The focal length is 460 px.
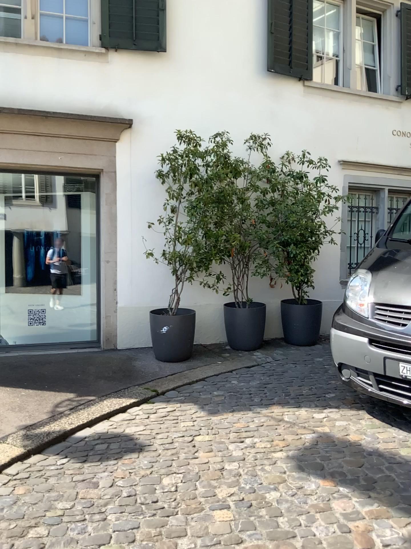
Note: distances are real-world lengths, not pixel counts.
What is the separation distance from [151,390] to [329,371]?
5.96 ft

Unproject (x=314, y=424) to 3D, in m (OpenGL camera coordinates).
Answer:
(0.79, -1.11, -3.33)

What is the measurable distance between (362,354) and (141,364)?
2401 millimetres

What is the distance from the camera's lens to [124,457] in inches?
114

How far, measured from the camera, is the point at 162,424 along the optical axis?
11.2 feet

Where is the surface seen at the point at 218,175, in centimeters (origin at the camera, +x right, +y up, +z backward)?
(13, 105, -494)

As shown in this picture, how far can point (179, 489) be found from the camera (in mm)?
2510

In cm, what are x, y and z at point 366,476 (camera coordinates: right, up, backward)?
(90, -115, -258)

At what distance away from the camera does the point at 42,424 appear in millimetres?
3373

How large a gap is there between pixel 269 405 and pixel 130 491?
1.57m

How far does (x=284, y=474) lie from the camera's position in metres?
2.63

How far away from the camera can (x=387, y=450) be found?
2.90m

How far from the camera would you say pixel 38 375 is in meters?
4.52

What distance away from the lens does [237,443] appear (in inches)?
120

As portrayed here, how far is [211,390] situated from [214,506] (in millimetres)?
1812

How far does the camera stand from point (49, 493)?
2500 millimetres
